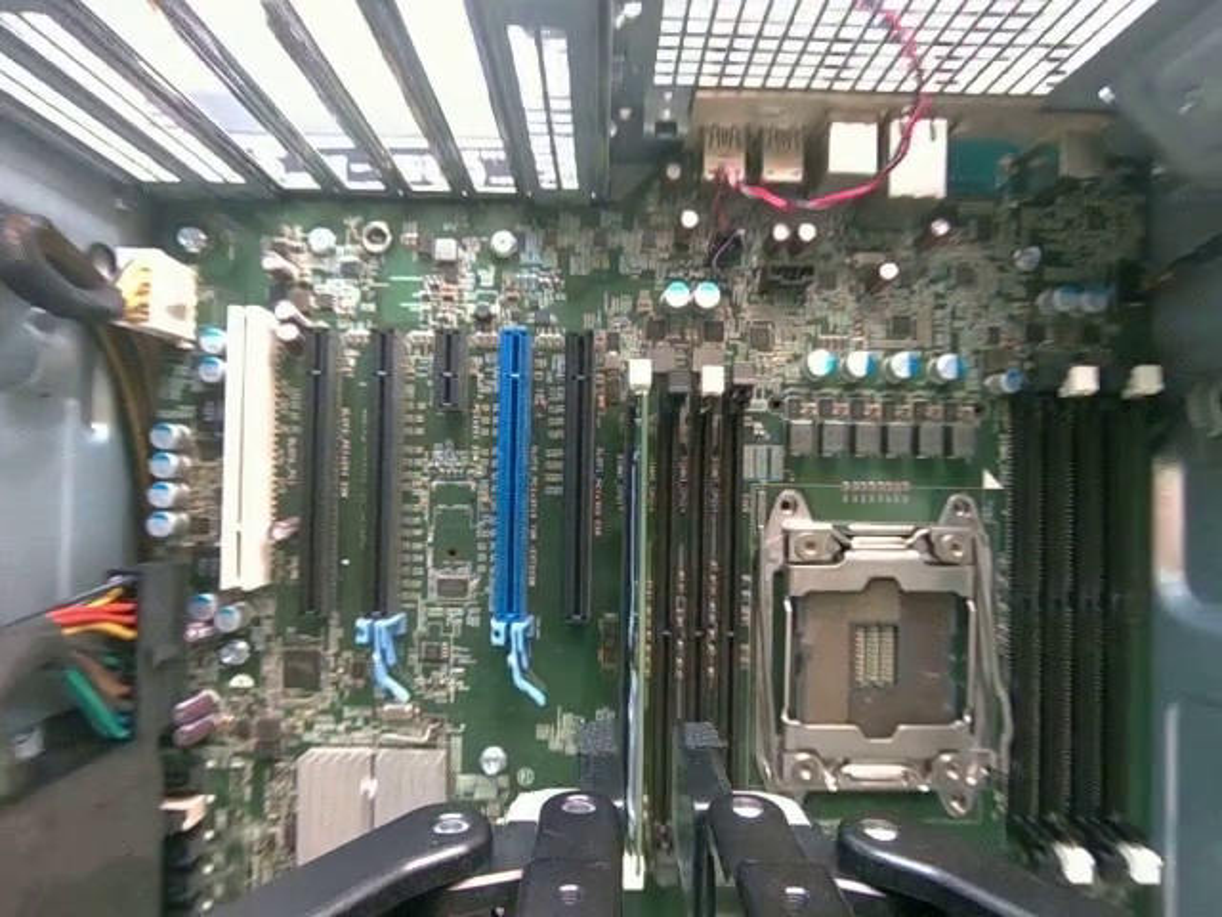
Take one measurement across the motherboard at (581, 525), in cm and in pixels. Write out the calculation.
True size ≈ 31.9 cm
Opposite edges: (161, 544), (1140, 502)
Size in pixels = √((1140 - 161)² + (544 - 502)²) = 980 px
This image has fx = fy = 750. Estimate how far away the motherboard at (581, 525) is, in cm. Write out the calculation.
Depth = focal length · true size / size in pixels = 750 · 31.9 / 980 = 24.4 cm
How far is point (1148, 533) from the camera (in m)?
0.245
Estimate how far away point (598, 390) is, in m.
0.243
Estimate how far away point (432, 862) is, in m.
0.090
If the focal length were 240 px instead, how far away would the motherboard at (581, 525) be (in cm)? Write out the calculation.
Depth = focal length · true size / size in pixels = 240 · 31.9 / 980 = 7.8 cm
